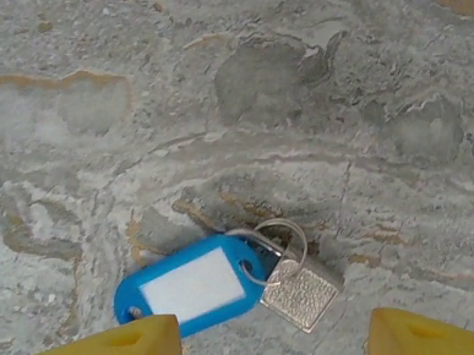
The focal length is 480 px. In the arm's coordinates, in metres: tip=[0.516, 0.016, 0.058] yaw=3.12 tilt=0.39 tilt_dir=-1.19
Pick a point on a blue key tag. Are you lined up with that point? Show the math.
Blue key tag: pixel (189, 285)
Where the gripper would land: (292, 283)
Offset right in the image ≈ -0.028 m
Offset up in the image ≈ -0.003 m
Image right, in the arm's axes = (cos(yaw), sin(yaw)) = (cos(3.12), sin(3.12)) = (-1.000, 0.022)
Image up, in the arm's axes = (-sin(yaw), cos(yaw)) = (-0.022, -1.000)
Move = offset right × image right + offset up × image up = -0.028 × (-1.000, 0.022) + (-0.003) × (-0.022, -1.000) = (0.028, 0.002) m
Target = tip + move = (0.516, 0.016) + (0.028, 0.002) = (0.544, 0.018) m
Length of the move = √(0.028² + 0.002²) = 0.028 m
Lined up (within 0.02 m)? 0.028 ≥ 0.02, so no
